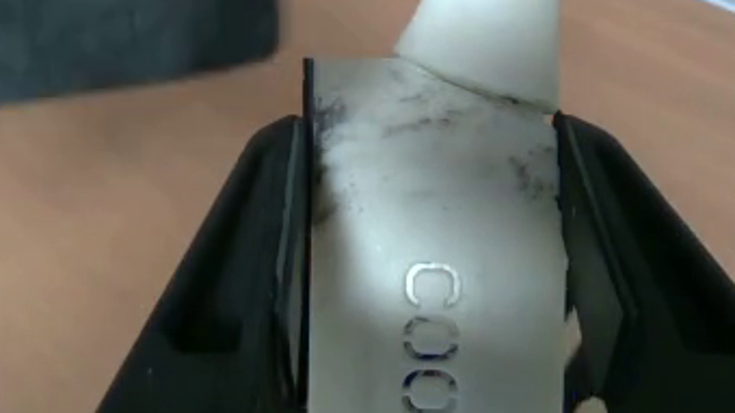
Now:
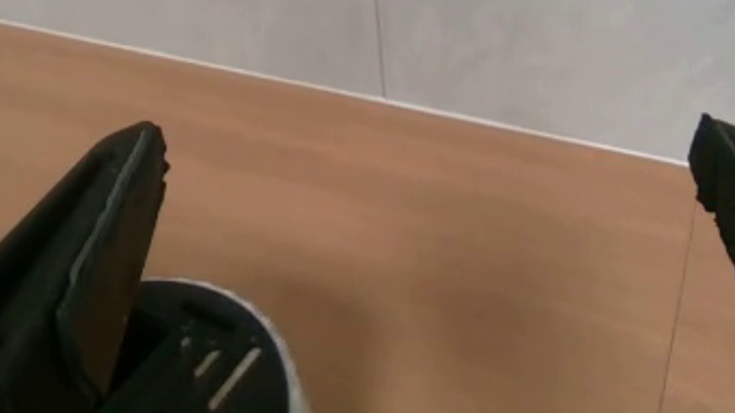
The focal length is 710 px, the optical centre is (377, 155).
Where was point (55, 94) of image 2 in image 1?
out of view
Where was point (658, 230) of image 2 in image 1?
out of view
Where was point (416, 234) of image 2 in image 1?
[689, 141]
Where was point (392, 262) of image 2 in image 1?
[659, 167]
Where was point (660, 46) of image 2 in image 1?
out of view
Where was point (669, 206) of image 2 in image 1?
out of view
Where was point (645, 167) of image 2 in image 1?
out of view
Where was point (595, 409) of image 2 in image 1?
out of view
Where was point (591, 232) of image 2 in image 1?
out of view
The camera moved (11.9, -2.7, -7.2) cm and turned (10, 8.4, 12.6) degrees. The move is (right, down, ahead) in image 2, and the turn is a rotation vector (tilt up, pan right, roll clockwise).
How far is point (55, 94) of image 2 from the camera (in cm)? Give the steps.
In image 1: out of view, so can't triangulate
Depth by eye ≈ 84.4 cm
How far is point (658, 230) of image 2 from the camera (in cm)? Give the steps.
In image 1: out of view, so can't triangulate
Depth by eye ≈ 58.9 cm
